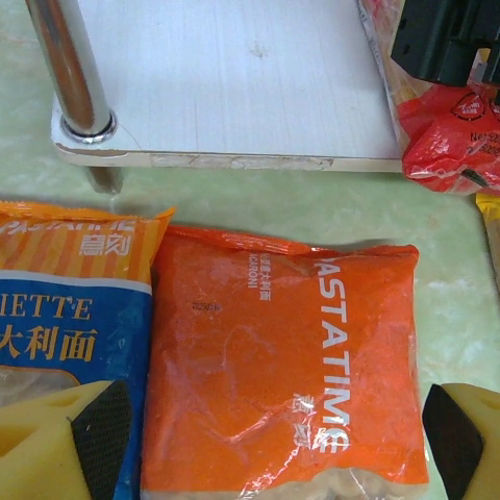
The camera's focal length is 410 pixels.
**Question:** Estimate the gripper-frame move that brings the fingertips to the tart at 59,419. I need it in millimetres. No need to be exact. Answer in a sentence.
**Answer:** I can't see the tart here.

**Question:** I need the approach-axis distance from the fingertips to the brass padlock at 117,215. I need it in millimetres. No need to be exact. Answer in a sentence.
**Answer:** I can't find the brass padlock in this picture.

**Question:** Find a red bag. Give the pixel, then the depth in millimetres.
**Answer:** 463,135, 245 millimetres

